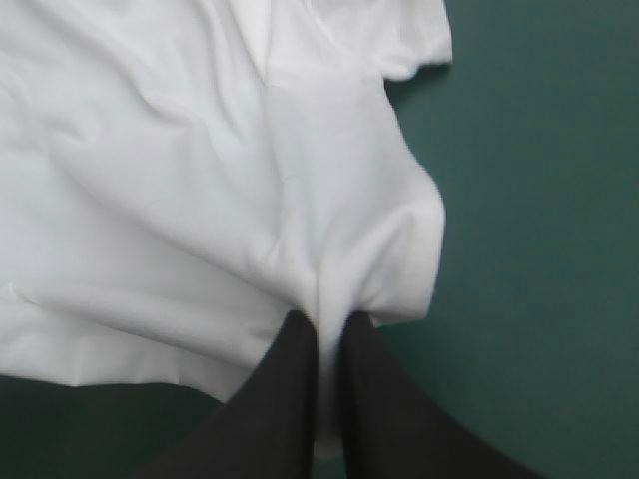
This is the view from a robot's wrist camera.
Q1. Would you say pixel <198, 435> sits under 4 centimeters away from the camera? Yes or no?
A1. No.

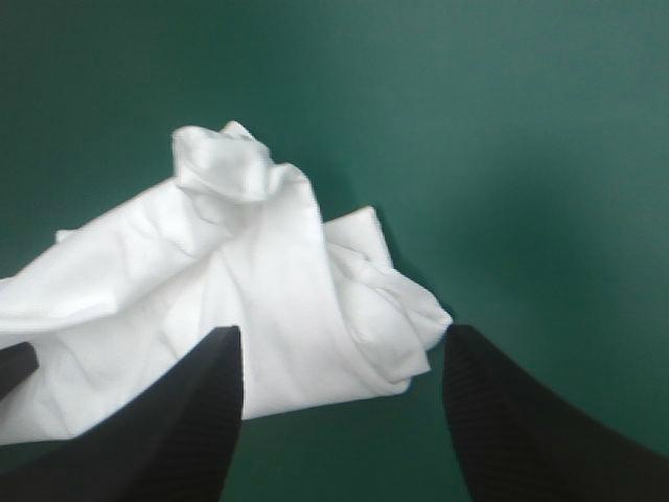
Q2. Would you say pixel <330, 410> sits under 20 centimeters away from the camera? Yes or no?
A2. No.

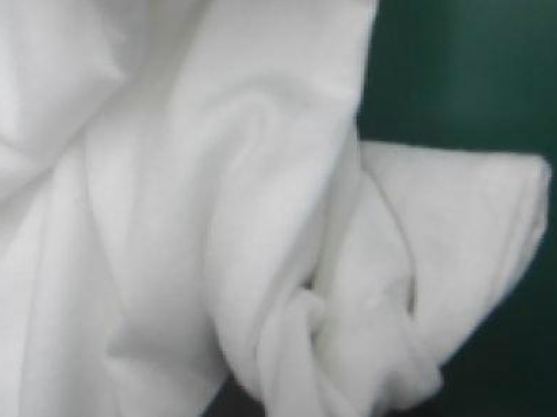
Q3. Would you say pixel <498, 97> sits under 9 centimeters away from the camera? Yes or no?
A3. No.

